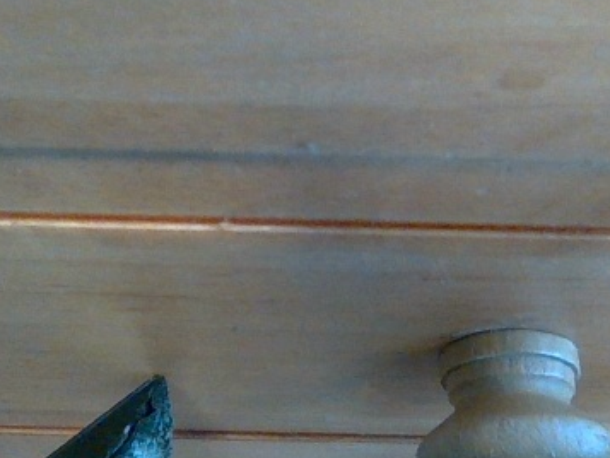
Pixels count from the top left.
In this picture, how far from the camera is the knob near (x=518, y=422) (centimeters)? 7.4 centimeters
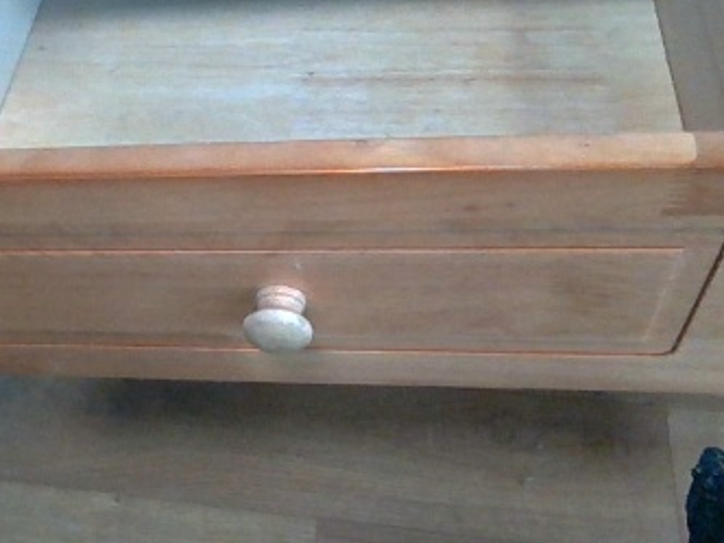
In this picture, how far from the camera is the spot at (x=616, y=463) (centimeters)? 62.5 centimeters
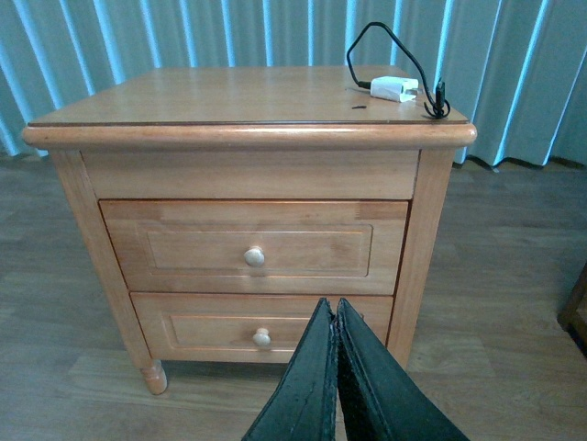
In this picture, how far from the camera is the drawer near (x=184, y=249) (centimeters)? 47.1 centimeters
